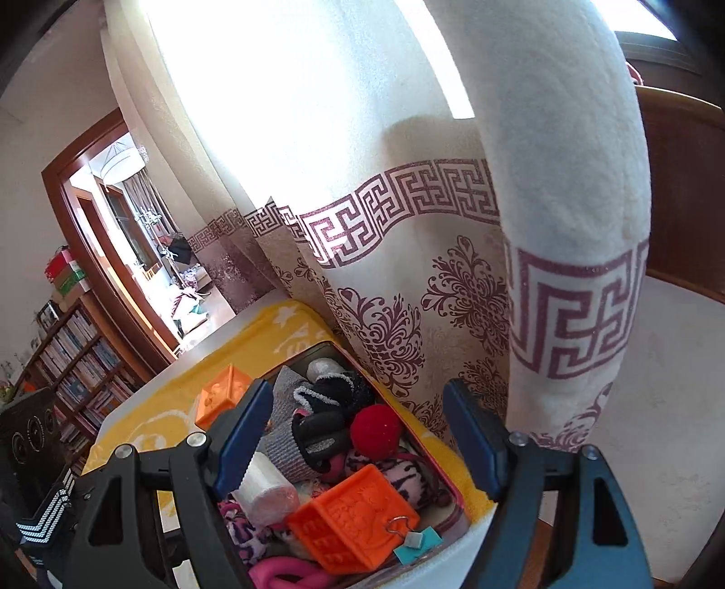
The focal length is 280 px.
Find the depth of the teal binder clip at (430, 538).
Approximately 0.105 m
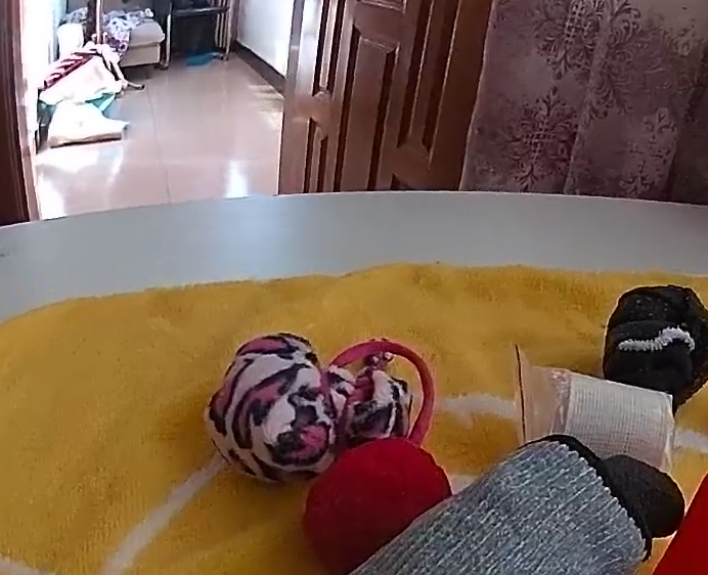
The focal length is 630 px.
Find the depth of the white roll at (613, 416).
Approximately 0.189 m
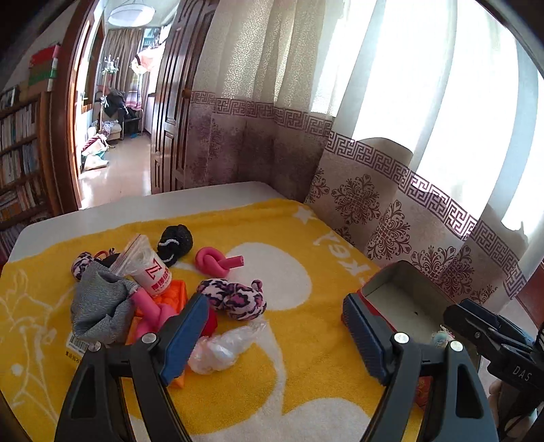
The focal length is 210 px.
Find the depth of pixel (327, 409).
Approximately 0.170 m
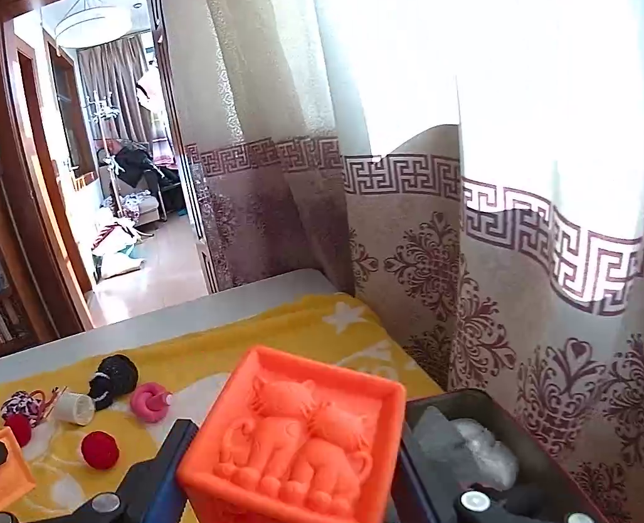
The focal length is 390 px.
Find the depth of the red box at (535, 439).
Approximately 0.214 m
